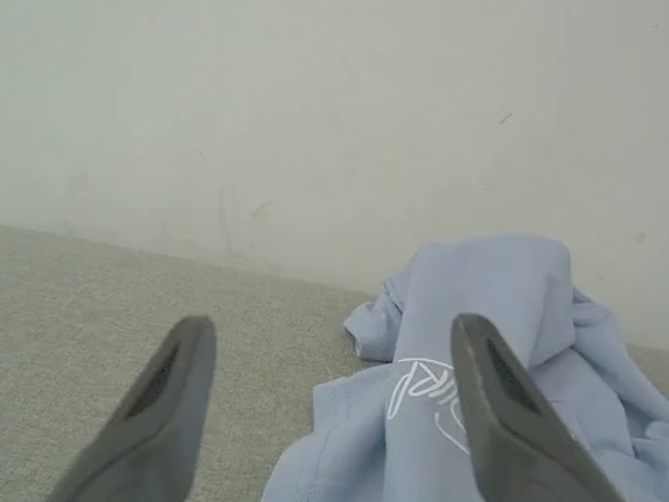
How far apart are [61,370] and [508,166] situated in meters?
0.393

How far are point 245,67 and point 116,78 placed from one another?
0.382 feet

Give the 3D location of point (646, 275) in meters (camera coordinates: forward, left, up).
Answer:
(0.572, -0.296, -0.024)

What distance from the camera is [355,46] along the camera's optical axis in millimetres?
507

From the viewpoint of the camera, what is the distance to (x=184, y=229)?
60.5 centimetres

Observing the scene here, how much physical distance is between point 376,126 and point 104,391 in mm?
328

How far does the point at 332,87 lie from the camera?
20.68 inches

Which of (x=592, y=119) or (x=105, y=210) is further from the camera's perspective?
(x=105, y=210)

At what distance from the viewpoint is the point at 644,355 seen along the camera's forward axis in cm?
44.6

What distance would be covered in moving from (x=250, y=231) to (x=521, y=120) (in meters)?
0.271

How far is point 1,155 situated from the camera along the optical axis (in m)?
0.589

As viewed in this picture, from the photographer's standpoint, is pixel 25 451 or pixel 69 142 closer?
pixel 25 451

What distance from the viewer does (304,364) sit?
13.84 inches

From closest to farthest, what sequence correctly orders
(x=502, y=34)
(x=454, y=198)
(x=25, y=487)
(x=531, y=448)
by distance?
(x=531, y=448), (x=25, y=487), (x=502, y=34), (x=454, y=198)

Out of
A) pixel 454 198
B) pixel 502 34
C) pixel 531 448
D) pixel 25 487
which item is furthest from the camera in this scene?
pixel 454 198

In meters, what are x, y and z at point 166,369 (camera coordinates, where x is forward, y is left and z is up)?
(0.094, 0.026, -0.018)

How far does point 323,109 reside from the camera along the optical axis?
536 millimetres

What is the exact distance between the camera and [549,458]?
0.073m

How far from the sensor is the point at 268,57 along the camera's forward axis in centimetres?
51.9

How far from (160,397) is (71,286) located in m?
0.344

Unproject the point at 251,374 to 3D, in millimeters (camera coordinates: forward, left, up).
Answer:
(335, 45, -68)

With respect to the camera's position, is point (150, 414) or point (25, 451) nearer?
point (150, 414)

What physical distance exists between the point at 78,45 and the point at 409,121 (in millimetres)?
294
